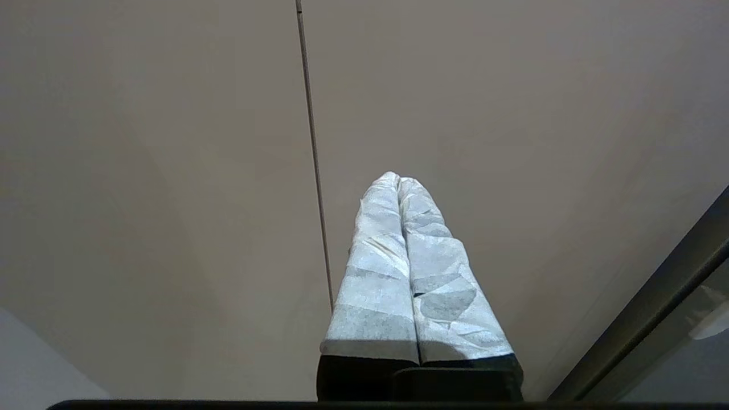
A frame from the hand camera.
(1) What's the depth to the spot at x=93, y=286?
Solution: Approximately 51.7 centimetres
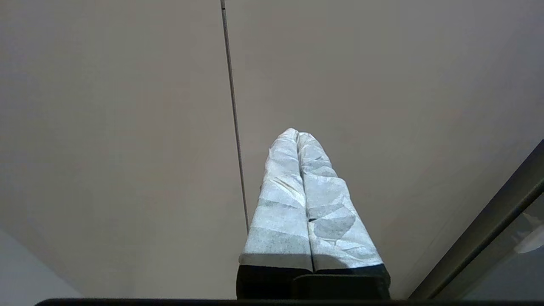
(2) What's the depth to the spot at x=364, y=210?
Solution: Approximately 63.3 centimetres
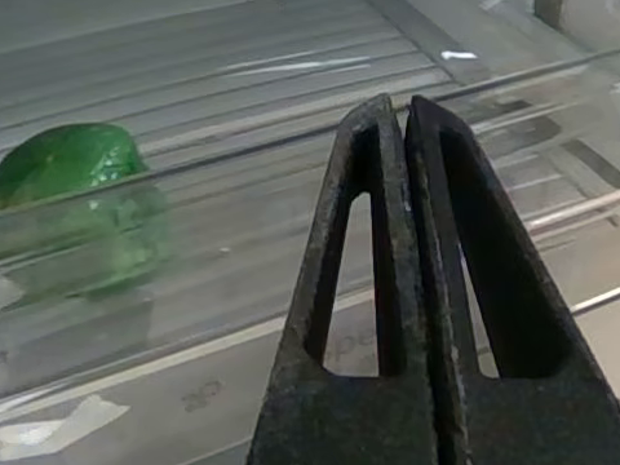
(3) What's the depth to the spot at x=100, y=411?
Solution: Approximately 29.5 centimetres
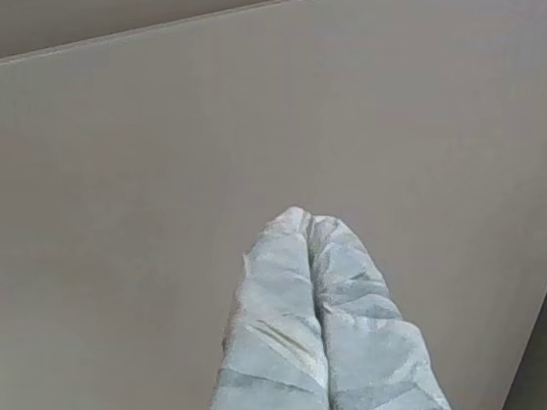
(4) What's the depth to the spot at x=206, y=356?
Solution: Approximately 37.0 centimetres
